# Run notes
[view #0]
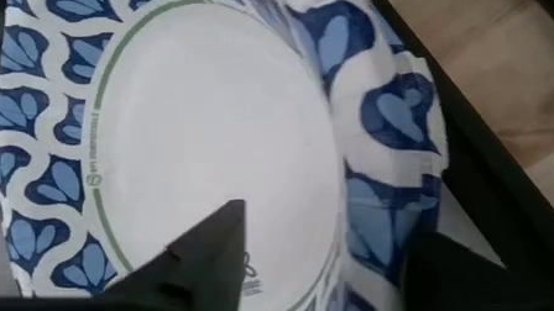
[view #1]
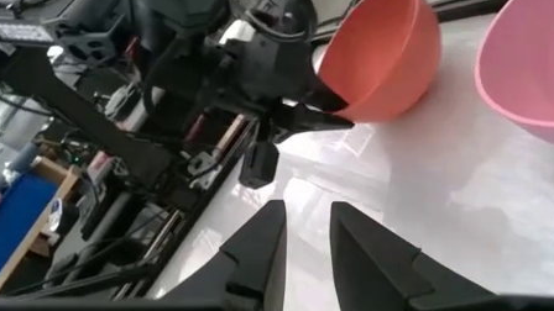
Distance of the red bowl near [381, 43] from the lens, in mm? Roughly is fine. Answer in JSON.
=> {"value_mm": 473}
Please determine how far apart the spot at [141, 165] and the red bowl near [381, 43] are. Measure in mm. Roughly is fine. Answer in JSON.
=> {"value_mm": 425}
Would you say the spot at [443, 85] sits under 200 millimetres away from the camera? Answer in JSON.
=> {"value": false}
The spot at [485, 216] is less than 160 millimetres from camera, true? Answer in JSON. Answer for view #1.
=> {"value": false}
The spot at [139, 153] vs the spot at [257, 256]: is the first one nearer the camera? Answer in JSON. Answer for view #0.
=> {"value": false}
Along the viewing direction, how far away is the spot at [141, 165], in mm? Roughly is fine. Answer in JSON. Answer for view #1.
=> {"value_mm": 667}
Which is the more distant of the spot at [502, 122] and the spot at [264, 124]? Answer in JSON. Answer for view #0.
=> {"value": "spot at [264, 124]"}
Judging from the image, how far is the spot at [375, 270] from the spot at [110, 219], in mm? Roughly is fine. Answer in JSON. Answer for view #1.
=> {"value_mm": 1086}
